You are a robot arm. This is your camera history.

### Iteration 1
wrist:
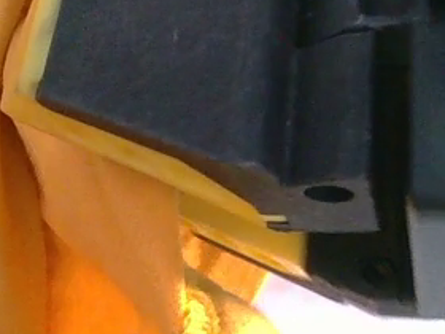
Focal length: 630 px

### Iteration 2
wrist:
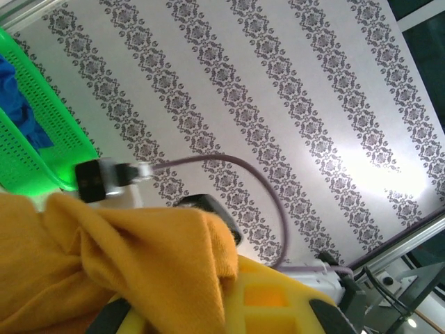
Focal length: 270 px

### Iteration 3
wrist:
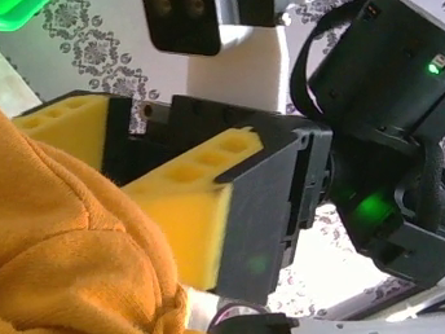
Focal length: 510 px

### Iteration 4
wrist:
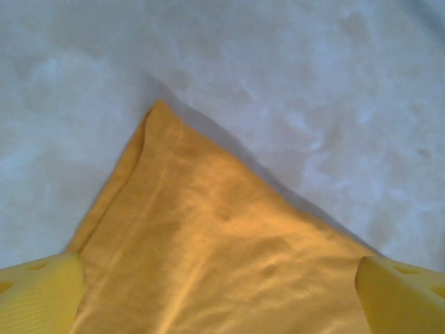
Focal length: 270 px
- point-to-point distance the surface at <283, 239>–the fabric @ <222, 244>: 0.053 metres
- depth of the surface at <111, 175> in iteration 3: 0.225 metres
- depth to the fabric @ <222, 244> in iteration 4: 0.204 metres
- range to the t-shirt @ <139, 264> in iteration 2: 0.073 metres
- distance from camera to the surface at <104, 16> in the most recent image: 0.166 metres
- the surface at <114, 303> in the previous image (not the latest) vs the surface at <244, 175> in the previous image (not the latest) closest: the surface at <114, 303> in the previous image (not the latest)
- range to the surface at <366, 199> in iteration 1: 0.078 metres
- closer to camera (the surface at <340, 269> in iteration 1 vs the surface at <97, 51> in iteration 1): the surface at <97, 51> in iteration 1
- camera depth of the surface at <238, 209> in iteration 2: 0.748 metres
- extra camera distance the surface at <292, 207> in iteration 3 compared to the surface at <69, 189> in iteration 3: 0.103 metres
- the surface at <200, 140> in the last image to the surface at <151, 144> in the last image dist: 0.030 metres
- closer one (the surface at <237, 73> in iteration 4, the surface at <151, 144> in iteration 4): the surface at <151, 144> in iteration 4
